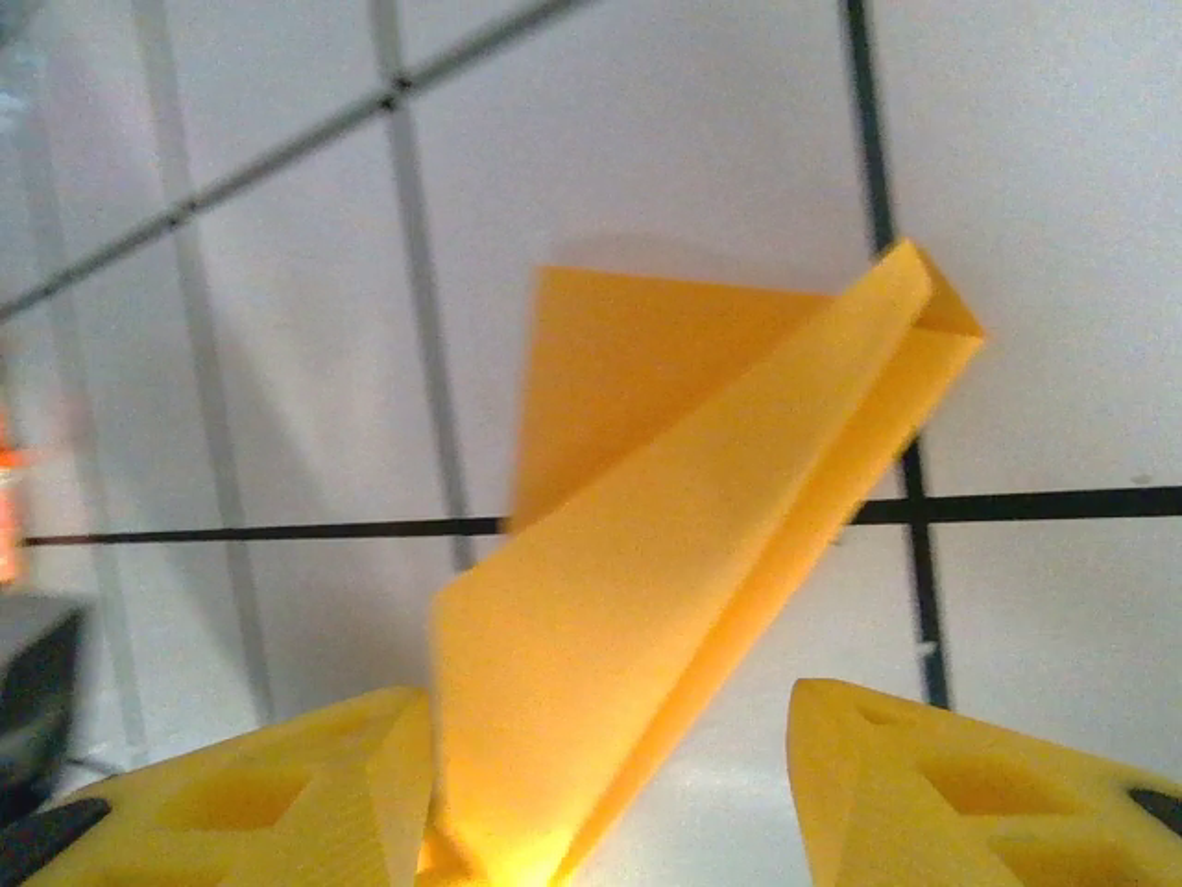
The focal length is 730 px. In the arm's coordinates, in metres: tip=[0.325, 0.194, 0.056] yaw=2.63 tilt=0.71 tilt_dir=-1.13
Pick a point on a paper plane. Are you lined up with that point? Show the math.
Paper plane: at (684, 536)
Going straight down, the gripper lands at: (748, 627)
Gap right in the picture ≈ -0.009 m
Gap up in the picture ≈ 0.017 m
Picture right, in the arm's axes = (cos(yaw), sin(yaw)) = (cos(2.63), sin(2.63)) = (-0.872, 0.490)
Picture up, in the arm's axes = (-sin(yaw), cos(yaw)) = (-0.490, -0.872)
Move = gap right × picture right + gap up × picture up = -0.009 × (-0.872, 0.490) + 0.017 × (-0.490, -0.872) = (0.000, -0.019) m
Goal = tip + move = (0.325, 0.194) + (0.000, -0.019) = (0.325, 0.175) m
Distance to move = √(0.000² + (-0.019)²) = 0.019 m
Lined up (within 0.02 m)? 0.019 < 0.02, so yes
